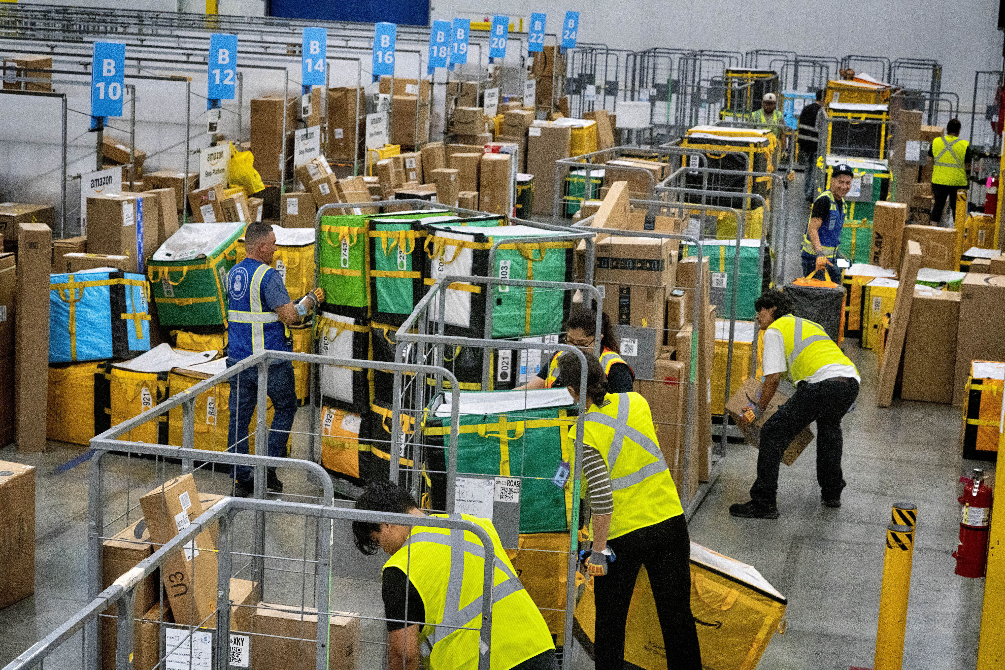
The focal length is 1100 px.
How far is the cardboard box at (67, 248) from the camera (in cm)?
860.2
